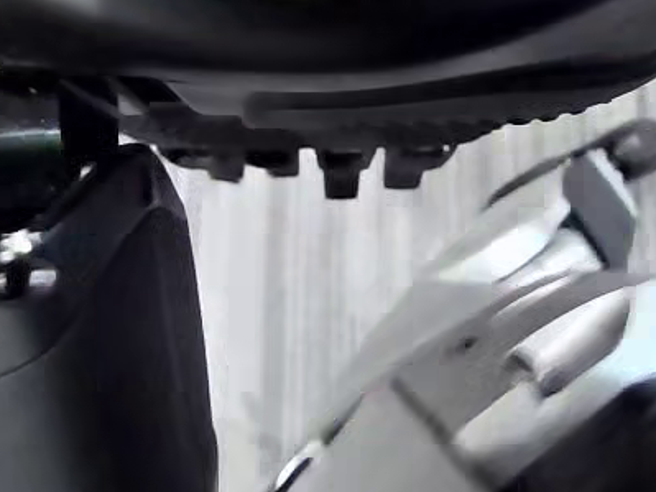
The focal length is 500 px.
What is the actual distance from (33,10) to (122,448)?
0.179 feet

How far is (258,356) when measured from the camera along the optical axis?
62.3 cm

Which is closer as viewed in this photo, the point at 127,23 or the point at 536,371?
the point at 127,23

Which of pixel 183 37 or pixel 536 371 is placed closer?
pixel 183 37

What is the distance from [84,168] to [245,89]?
0.90 inches

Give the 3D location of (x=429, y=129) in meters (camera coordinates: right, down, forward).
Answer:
(0.016, -0.018, 0.079)

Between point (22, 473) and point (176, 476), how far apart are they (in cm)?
2.6

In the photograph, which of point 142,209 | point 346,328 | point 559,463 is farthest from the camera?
point 346,328

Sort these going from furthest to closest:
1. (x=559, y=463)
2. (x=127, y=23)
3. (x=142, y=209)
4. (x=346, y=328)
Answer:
(x=346, y=328) > (x=559, y=463) > (x=142, y=209) > (x=127, y=23)

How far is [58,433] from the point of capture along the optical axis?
56mm

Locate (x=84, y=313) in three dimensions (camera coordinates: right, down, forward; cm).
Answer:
(-3.0, 0.8, 5.8)

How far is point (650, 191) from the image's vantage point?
1.995 ft

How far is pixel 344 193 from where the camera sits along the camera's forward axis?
117 millimetres

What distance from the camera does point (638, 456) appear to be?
4.49 inches

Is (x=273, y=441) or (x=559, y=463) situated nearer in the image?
(x=559, y=463)

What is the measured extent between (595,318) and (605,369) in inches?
0.71

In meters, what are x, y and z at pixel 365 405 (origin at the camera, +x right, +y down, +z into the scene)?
(0.011, 0.048, 0.157)

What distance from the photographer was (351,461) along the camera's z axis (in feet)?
0.458

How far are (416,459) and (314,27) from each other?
0.113 metres

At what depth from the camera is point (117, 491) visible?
0.064 metres

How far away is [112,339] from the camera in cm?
6.3

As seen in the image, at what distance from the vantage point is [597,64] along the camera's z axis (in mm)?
62

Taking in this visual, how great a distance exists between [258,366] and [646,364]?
20.87 inches
